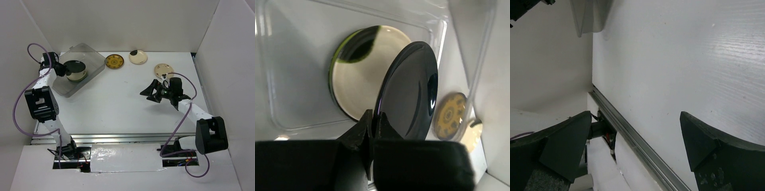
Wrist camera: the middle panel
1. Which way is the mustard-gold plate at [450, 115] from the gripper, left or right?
right
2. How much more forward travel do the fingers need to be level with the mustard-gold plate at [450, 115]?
6.8 in
